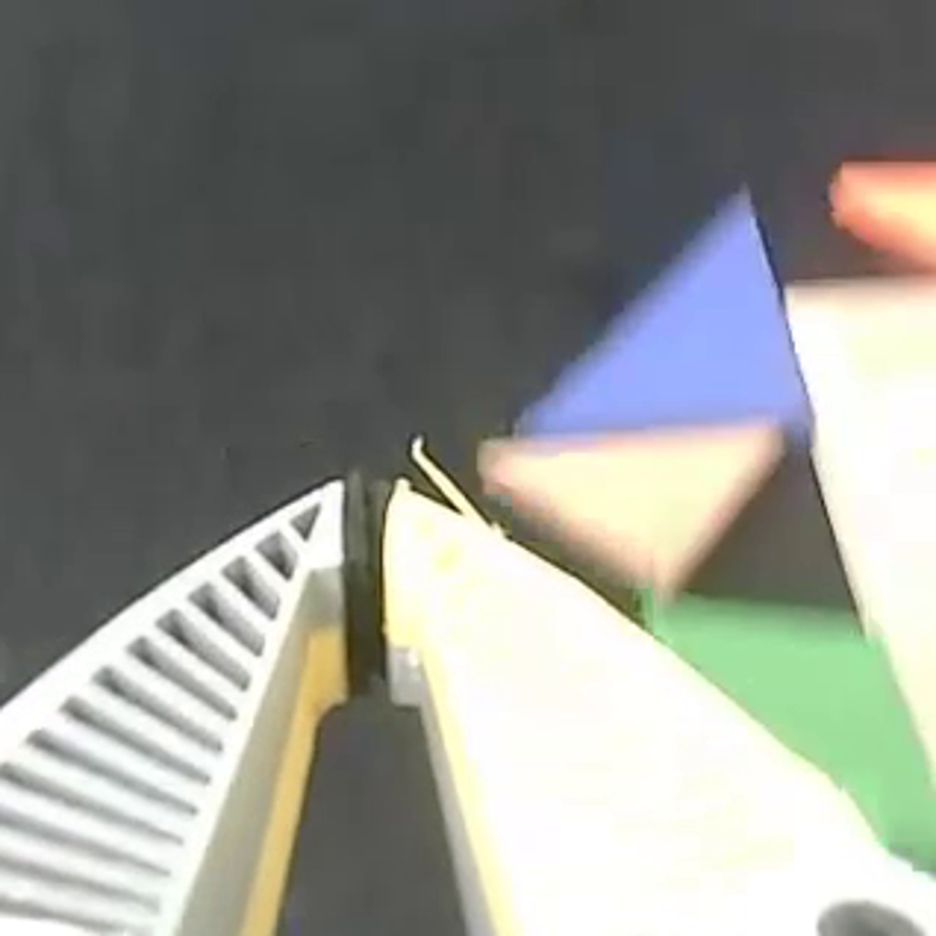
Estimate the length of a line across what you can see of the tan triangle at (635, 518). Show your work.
Real span ≈ 2.2 cm
Endpoints: (629, 434), (640, 581)
Apparent span = √((640 - 629)² + (581 - 434)²) = 147 px
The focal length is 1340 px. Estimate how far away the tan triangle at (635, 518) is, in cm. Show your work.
Depth = focal length × real span / apparent span = 1340 × 2.2 / 147 = 20.1 cm
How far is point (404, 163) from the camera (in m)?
0.249
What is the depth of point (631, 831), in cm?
8.3
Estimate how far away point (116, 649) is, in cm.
9.9
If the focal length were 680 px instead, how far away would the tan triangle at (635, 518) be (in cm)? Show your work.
Depth = focal length × real span / apparent span = 680 × 2.2 / 147 = 10.2 cm
